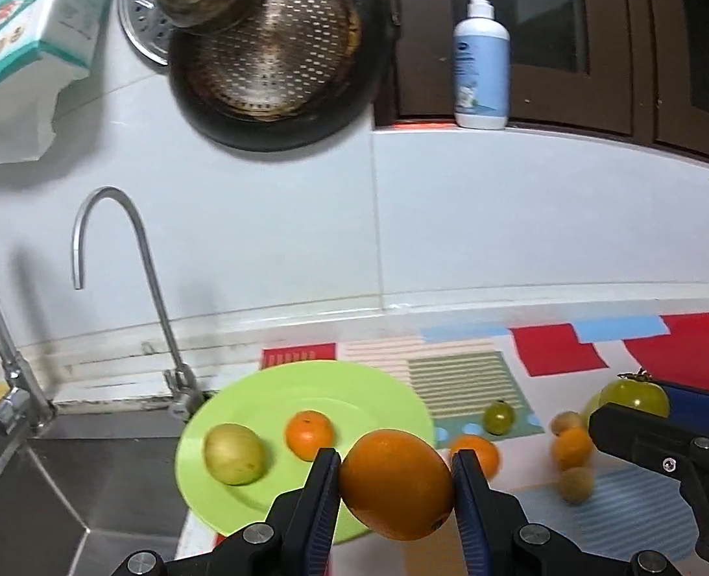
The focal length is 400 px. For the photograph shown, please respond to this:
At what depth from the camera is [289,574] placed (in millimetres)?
63

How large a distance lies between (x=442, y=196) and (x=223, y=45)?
0.276 m

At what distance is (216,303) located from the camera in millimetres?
459

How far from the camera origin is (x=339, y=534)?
220 mm

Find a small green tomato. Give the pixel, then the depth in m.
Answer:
(498, 416), 0.304 m

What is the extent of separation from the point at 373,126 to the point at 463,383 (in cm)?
28.6

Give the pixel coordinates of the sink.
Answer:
(12,501)

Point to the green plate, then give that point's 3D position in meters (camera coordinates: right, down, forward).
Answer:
(364, 391), at (0.009, 0.097, 0.365)

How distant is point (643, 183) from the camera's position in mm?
398

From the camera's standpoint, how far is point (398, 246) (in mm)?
437

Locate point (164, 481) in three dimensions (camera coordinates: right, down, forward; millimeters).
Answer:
(-188, 175, 318)

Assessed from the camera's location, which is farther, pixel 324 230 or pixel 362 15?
pixel 324 230

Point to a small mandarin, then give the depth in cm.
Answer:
(309,434), 29.0 cm

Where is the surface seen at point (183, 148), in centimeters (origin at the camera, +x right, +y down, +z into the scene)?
(-18.5, -15.6, 38.9)

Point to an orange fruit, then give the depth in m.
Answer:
[573, 447], 0.251 m

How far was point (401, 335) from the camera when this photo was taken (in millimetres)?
458

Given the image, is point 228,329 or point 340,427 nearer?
point 340,427

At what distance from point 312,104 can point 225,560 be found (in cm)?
35.9

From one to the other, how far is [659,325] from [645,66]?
0.380 m

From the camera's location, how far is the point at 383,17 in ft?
1.060

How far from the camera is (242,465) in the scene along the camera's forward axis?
0.859ft

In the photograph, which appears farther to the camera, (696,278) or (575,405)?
(696,278)

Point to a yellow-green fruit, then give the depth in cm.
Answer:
(233, 453), 26.3 cm
